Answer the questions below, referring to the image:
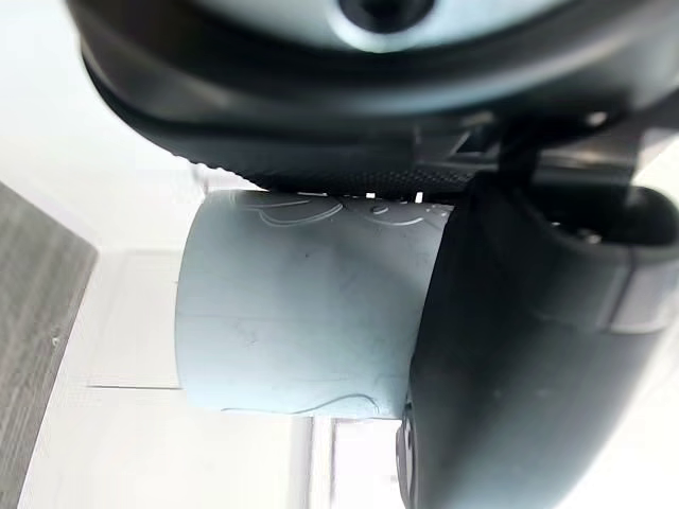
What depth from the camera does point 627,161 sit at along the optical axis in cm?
4.5

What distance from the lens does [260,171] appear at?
0.232 ft

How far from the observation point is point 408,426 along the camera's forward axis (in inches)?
2.91

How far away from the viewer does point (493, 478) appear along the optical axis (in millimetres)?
54

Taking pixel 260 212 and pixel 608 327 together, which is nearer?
pixel 608 327

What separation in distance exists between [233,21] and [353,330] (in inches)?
2.35

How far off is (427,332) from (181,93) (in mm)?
61

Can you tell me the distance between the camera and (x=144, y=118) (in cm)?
5.6

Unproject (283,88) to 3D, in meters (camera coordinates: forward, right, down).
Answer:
(0.045, -0.010, -0.026)

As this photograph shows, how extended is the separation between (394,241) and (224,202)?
0.151ft

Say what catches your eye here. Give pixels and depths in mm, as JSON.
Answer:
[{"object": "cup", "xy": [298, 312], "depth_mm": 75}]

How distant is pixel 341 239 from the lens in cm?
7.9

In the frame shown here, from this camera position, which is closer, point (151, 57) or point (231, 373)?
point (151, 57)

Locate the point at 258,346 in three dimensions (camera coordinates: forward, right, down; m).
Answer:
(0.075, -0.023, 0.018)

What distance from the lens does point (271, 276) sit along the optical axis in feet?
0.250

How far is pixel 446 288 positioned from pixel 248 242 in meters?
0.048

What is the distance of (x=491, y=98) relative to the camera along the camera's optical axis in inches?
1.70
